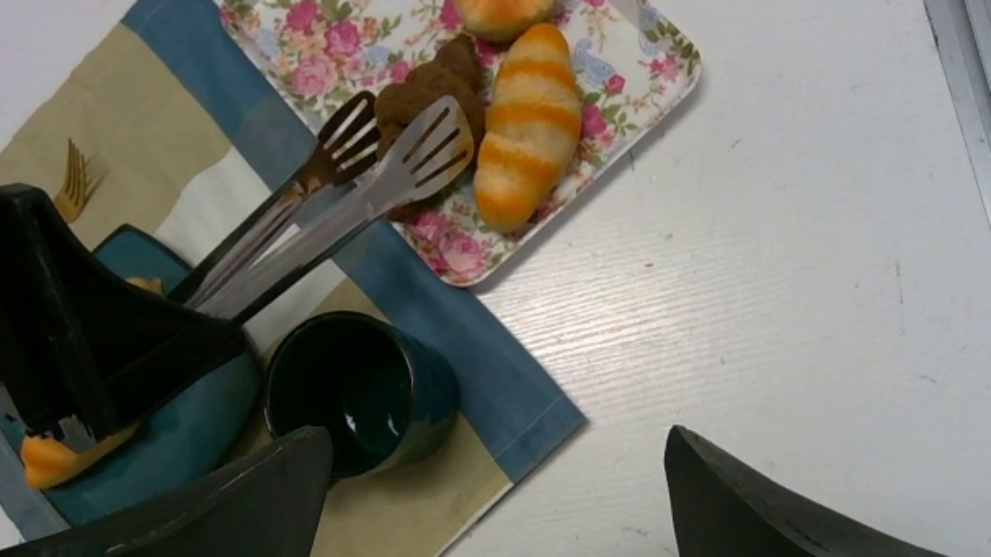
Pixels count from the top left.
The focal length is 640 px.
(1) Sideways, where's the striped bread seen at (526,123) compared to the fingertips?
Solution: Right by 0.7 centimetres
(2) gripper to the brown bread seen at (428,90): go left or go right?
Solution: Left
(3) Current distance from fingertips to the floral tray seen at (653,71)?
Solution: About 34.3 centimetres
(4) How far ahead of your fingertips is the tong heads seen at (412,159), counting only the way the gripper faces?
Solution: About 23.6 centimetres
(5) right shift needed to reach the tong heads seen at (412,159)?
Solution: No
(6) Range to the brown bread seen at (428,90)?
Solution: About 38.8 centimetres
